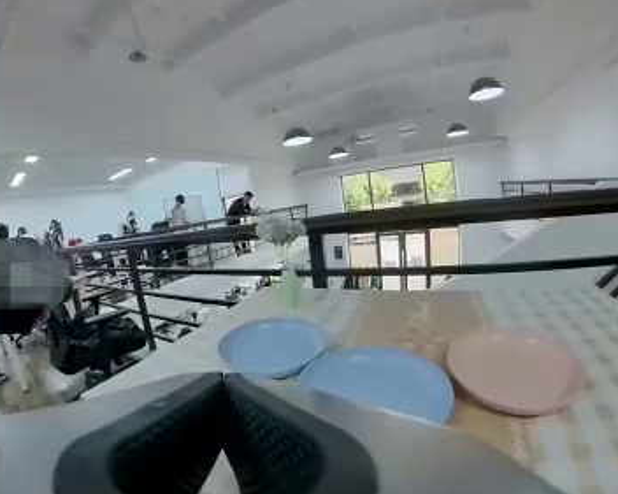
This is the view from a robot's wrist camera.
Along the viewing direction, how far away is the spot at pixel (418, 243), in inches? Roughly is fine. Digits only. 228
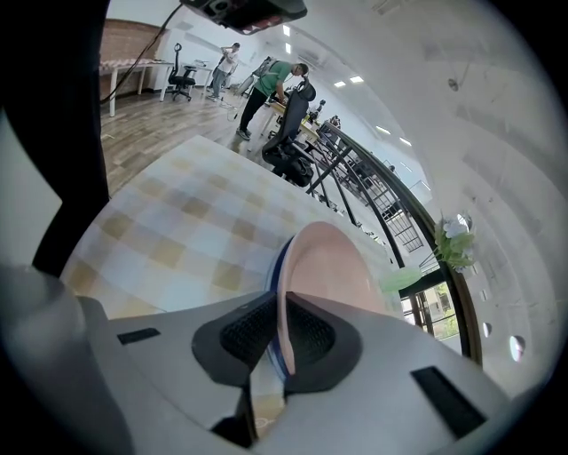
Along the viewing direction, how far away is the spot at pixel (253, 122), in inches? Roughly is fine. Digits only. 110
